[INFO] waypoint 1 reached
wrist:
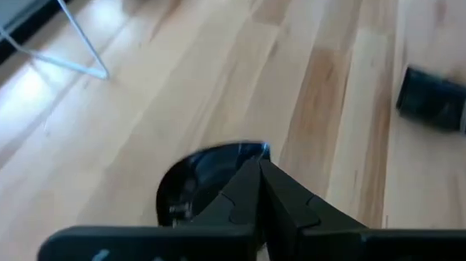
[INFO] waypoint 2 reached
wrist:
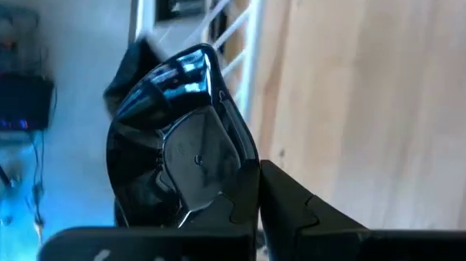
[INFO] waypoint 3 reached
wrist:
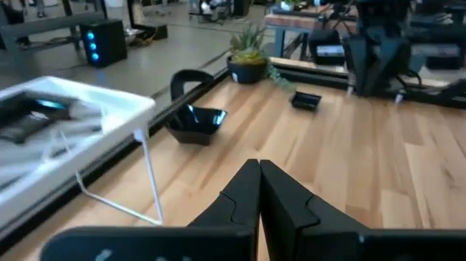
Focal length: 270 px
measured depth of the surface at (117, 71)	338.7 centimetres
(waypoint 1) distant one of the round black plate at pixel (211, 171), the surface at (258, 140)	the surface at (258, 140)
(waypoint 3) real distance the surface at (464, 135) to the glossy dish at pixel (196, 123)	50.8 centimetres
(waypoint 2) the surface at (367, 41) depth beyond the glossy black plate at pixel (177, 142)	17.1 centimetres
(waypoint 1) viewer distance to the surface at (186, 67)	29.5 centimetres
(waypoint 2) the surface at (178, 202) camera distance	13.7 centimetres
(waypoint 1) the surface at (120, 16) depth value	34.5 centimetres
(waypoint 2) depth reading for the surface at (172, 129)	13.1 centimetres
